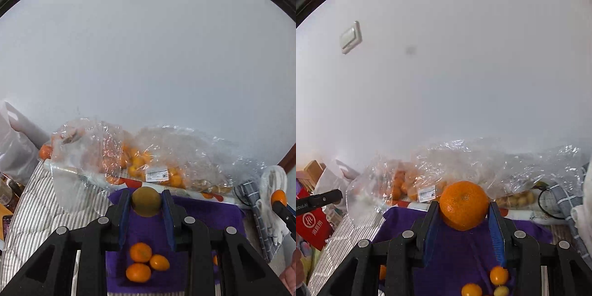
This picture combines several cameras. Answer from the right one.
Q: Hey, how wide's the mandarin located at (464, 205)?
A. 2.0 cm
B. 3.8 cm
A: B
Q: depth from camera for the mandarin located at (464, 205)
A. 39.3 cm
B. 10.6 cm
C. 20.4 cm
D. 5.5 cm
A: B
